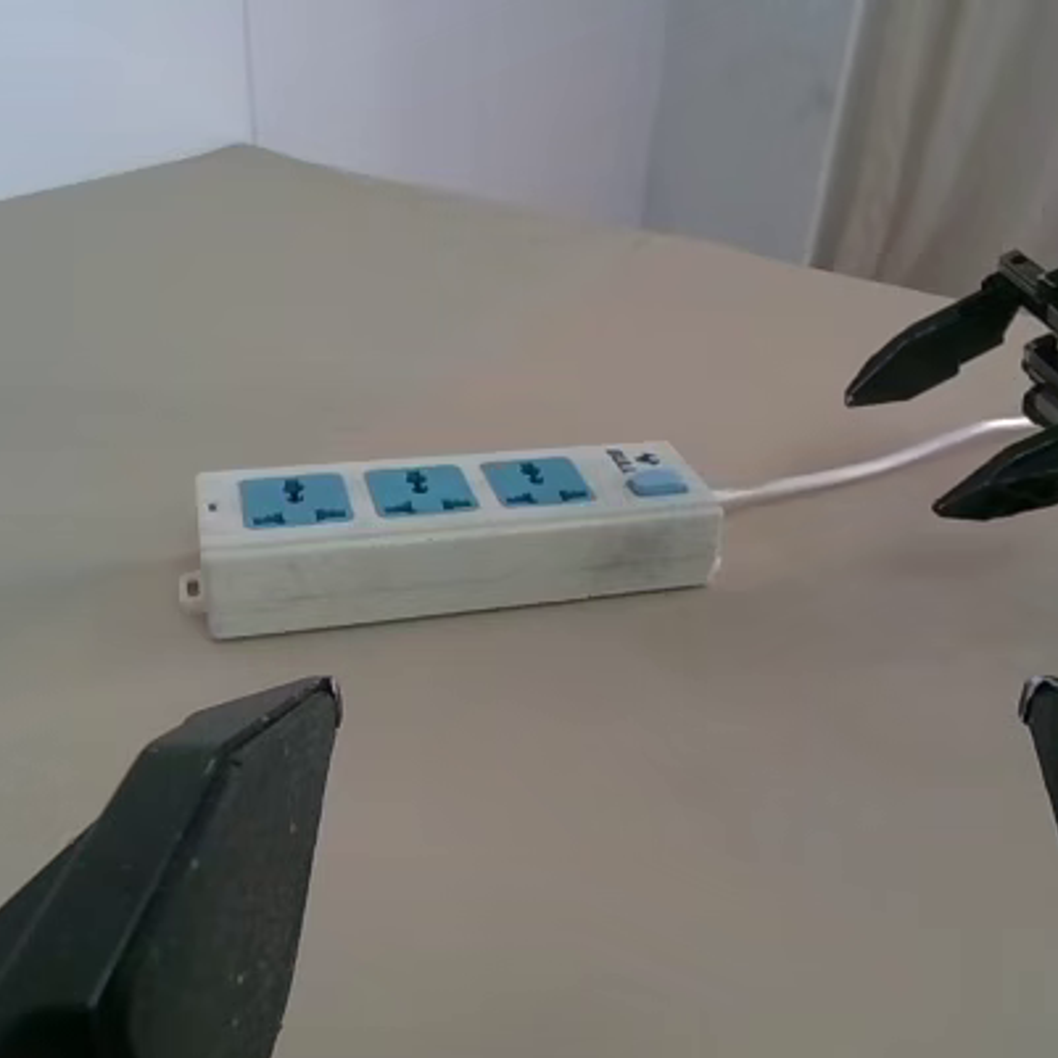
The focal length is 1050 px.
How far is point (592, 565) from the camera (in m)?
0.372
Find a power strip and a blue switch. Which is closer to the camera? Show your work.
Power strip: pixel (349, 542), depth ≈ 33.9 cm
Blue switch: pixel (666, 481), depth ≈ 38.0 cm
Comparison: 33.9 < 38.0
Closer to the camera: power strip
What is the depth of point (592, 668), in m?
0.342
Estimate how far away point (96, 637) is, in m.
0.337
